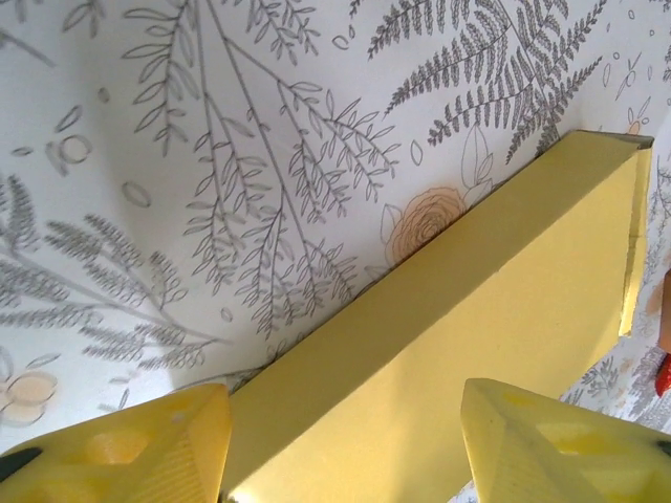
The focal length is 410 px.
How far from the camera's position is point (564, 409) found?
0.242 ft

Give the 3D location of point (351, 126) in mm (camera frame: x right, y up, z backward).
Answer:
(4, 39, -126)

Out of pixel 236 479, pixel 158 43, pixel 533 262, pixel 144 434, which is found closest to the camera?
pixel 144 434

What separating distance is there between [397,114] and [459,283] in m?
0.062

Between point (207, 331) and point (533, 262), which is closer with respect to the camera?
point (207, 331)

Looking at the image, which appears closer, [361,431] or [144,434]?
[144,434]

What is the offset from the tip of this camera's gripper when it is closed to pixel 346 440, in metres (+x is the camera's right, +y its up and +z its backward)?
(0.001, -0.029, -0.044)

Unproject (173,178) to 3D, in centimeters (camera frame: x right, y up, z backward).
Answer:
(-4.3, 1.9, -10.6)

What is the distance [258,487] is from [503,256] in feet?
0.365

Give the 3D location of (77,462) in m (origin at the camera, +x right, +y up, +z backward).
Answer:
(-0.041, -0.033, -0.064)

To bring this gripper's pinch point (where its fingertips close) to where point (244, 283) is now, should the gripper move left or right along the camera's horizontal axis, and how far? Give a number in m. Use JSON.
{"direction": "left", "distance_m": 0.032}

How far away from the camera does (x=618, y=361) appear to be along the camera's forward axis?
1.150 ft

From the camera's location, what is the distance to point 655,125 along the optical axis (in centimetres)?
21.8

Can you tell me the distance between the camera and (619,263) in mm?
190

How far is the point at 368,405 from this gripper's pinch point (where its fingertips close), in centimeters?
4.6

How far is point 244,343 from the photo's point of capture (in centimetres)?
14.0

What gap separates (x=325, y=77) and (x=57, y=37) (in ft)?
0.207

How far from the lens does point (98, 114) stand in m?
0.092

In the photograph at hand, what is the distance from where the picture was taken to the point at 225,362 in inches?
5.50

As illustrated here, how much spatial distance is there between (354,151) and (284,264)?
43mm

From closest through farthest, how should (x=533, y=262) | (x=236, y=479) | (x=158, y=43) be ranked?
(x=158, y=43)
(x=236, y=479)
(x=533, y=262)

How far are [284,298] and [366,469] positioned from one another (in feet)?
0.239

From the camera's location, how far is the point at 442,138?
147 mm

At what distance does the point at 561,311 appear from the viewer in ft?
0.596

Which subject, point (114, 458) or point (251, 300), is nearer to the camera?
point (114, 458)

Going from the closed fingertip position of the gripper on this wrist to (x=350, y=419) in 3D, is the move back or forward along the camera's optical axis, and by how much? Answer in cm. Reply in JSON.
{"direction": "forward", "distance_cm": 4.0}
